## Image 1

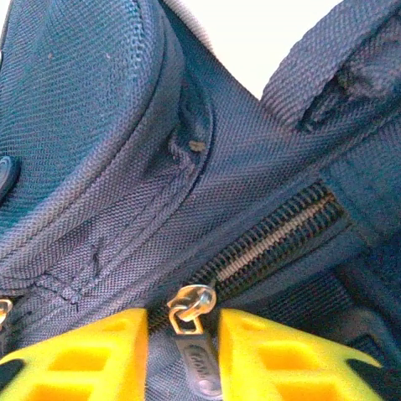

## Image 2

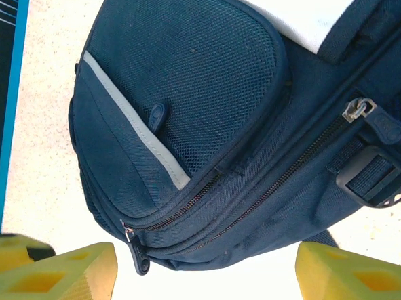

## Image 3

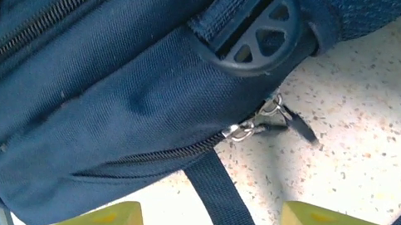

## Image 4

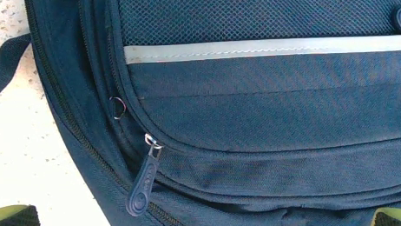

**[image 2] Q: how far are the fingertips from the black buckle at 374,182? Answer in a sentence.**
Distance is 103 millimeters.

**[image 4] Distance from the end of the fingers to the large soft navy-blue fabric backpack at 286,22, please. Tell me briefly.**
roughly 134 millimeters

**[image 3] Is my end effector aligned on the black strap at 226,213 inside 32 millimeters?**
No.

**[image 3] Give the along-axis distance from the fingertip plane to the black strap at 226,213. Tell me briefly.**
73 millimeters or so.

